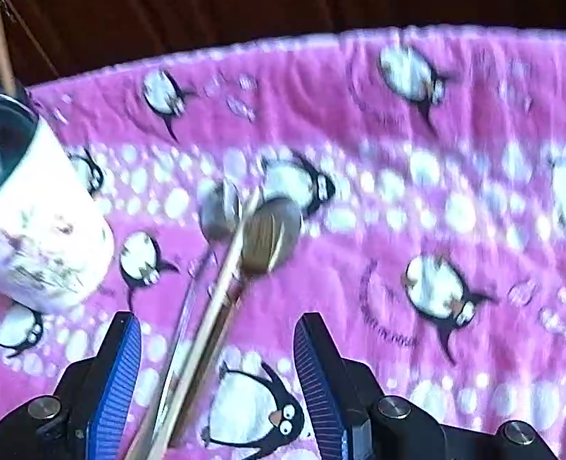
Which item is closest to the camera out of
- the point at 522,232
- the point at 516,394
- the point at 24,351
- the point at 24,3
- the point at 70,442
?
the point at 70,442

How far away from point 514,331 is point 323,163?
0.517ft

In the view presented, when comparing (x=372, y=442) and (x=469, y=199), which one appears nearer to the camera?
(x=372, y=442)

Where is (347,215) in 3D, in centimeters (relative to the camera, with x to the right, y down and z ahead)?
(3.9, -0.8, 25.8)

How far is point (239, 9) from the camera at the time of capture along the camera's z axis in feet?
2.70

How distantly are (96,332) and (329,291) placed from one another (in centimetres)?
14.9

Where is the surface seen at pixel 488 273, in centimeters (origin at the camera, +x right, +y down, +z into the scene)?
(11.1, 2.3, 21.3)

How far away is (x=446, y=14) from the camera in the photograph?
0.76 m

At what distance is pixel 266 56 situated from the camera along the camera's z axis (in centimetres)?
29.2

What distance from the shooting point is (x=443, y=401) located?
0.18 meters

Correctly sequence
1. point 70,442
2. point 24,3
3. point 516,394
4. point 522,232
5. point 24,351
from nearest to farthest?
point 70,442, point 516,394, point 522,232, point 24,351, point 24,3

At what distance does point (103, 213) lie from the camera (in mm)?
320

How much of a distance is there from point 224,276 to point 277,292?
0.04 metres

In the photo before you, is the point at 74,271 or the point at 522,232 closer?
the point at 522,232

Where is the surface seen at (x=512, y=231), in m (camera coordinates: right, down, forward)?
(0.132, 0.002, 0.223)

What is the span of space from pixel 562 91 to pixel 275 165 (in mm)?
200

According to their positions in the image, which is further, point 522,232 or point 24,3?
point 24,3

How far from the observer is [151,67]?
1.081 ft

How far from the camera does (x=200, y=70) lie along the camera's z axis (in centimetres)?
30.9

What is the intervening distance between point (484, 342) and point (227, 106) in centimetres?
22.9

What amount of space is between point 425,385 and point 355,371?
0.384 feet

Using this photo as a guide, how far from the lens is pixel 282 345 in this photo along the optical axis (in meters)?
0.22

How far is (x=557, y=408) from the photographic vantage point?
0.16 m
